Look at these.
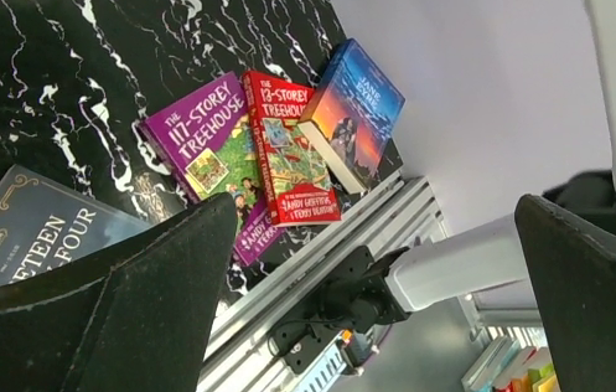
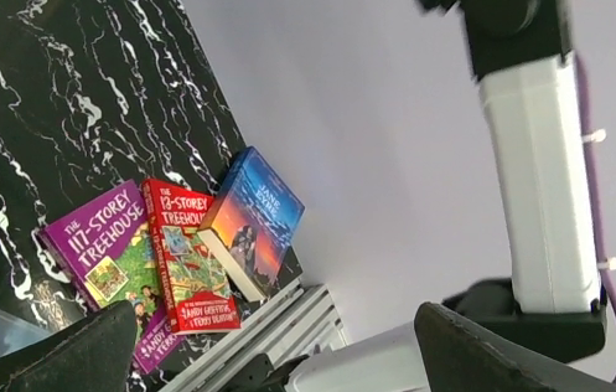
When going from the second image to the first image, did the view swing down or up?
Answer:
down
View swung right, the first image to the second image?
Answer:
yes
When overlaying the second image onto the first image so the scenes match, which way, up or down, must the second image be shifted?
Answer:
up
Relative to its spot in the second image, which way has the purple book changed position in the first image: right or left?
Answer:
right
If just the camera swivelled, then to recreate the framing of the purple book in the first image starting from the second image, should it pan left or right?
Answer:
left
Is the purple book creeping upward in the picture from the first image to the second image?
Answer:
no
